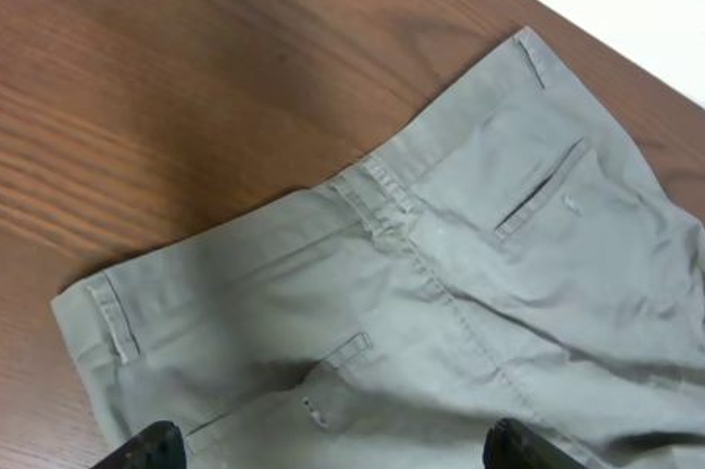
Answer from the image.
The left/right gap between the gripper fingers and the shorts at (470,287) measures 9.9cm right.
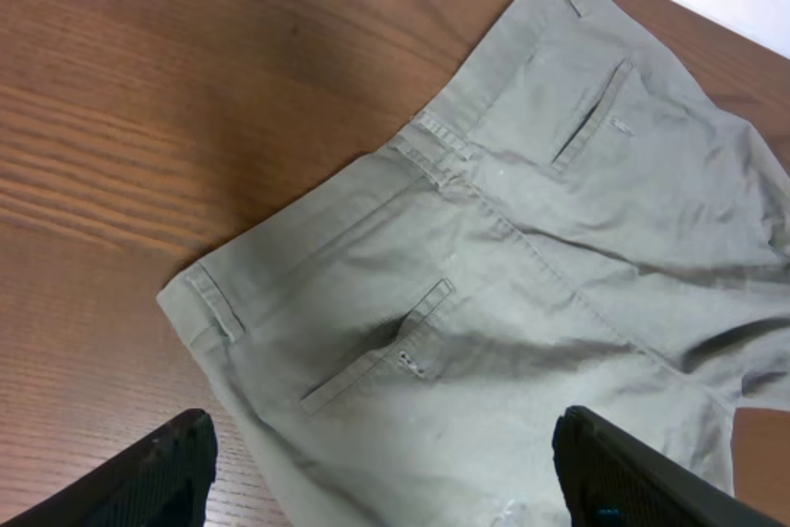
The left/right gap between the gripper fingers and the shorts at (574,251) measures 15.4cm right.
